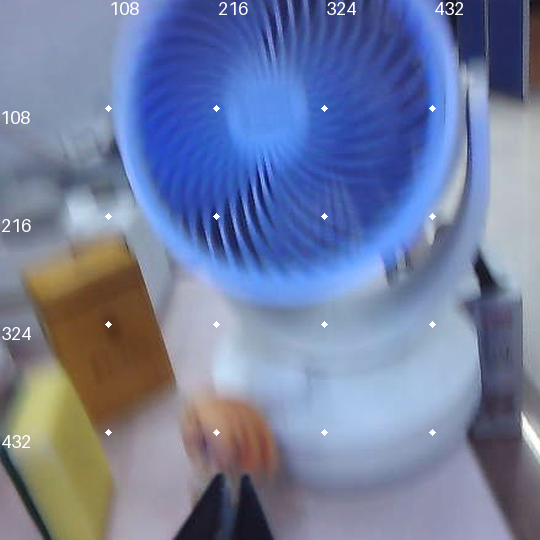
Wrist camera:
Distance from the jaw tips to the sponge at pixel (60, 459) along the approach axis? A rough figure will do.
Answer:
163 mm
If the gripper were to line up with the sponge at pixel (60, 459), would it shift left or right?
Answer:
left
